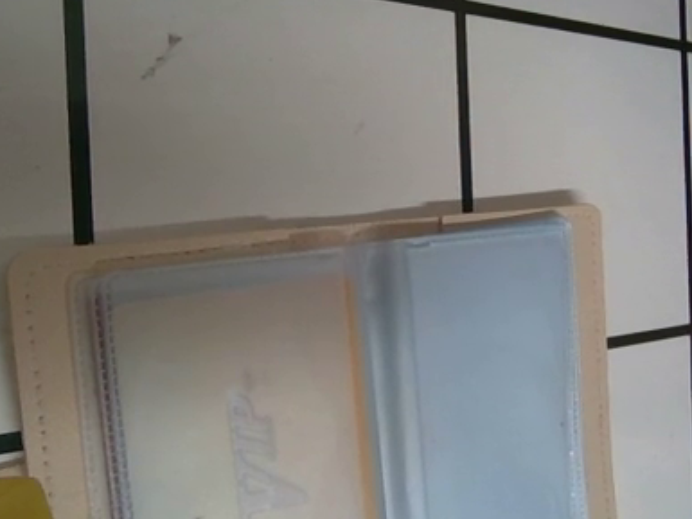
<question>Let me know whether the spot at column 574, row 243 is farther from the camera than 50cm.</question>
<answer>no</answer>
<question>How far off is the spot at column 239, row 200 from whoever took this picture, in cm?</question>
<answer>Approximately 16.3cm.</answer>
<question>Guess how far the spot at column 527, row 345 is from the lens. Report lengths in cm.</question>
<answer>19.6cm or so.</answer>
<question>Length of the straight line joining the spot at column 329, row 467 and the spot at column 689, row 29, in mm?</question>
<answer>About 195mm, straight-line.</answer>
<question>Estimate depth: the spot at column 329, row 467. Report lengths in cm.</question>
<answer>Somewhere near 16.7cm.</answer>
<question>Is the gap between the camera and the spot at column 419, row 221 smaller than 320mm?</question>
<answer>yes</answer>
